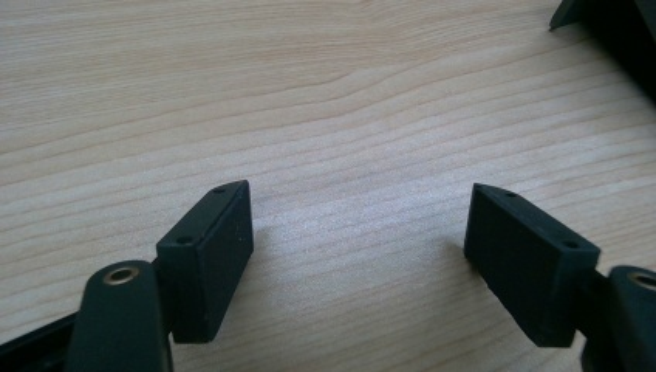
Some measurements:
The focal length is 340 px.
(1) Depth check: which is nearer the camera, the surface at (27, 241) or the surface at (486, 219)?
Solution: The surface at (486, 219).
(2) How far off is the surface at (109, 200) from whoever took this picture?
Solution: 11.6 cm.
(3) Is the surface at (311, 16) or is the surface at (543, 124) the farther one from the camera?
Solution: The surface at (311, 16).
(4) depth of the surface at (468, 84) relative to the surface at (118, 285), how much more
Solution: 8.6 cm.
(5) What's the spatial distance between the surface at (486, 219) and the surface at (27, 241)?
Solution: 14.1 cm.
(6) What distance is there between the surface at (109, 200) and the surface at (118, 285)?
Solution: 7.1 cm.
